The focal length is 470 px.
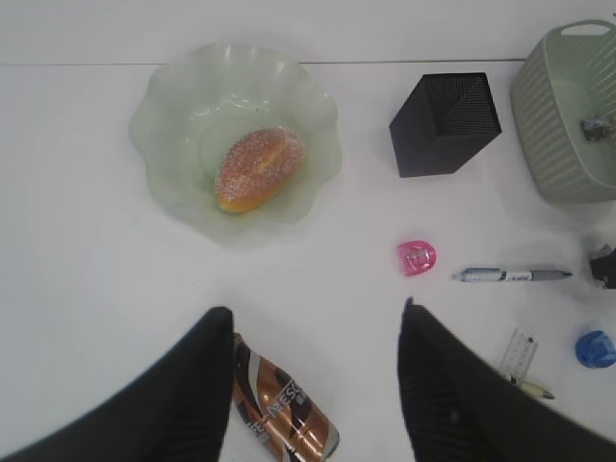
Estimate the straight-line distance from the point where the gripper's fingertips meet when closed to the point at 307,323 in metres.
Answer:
0.385

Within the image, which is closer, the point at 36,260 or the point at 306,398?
the point at 306,398

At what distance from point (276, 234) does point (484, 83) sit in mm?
272

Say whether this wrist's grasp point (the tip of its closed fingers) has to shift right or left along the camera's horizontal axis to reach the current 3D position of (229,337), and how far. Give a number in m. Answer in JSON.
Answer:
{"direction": "left", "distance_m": 0.021}

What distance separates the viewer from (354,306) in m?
0.511

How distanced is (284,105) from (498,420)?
505 mm

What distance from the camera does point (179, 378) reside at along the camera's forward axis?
8.4cm

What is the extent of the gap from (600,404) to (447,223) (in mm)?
255

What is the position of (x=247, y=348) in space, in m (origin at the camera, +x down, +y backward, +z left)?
(0.127, -0.447, 0.057)

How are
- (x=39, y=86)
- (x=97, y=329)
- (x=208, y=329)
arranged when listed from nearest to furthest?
(x=208, y=329) → (x=97, y=329) → (x=39, y=86)

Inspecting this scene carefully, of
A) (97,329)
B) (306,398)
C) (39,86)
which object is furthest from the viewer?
(39,86)

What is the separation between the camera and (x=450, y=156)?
521 millimetres

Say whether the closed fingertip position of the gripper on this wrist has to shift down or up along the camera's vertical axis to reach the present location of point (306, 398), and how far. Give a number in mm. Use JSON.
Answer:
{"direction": "down", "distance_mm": 135}

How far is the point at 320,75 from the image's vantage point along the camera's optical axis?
59.2 centimetres

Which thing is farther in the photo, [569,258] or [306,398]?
[569,258]

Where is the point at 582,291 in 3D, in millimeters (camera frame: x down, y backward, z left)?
(90, -561, -321)

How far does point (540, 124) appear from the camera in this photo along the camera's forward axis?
0.555m

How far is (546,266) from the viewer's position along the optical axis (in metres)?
0.563

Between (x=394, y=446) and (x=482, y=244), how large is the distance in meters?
0.243

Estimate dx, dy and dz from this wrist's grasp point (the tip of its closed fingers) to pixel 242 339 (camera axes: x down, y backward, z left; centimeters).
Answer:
(9.0, -34.1, 6.7)

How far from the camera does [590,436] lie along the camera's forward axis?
6.8 centimetres

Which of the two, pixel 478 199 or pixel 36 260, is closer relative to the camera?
pixel 36 260

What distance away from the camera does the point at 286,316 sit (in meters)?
0.496

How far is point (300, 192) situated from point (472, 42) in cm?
34.0

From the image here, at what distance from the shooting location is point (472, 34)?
2.134 ft

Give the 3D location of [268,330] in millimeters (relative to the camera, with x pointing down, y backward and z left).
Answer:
(119, -488, 42)

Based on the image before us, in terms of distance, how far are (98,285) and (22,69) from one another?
261 millimetres
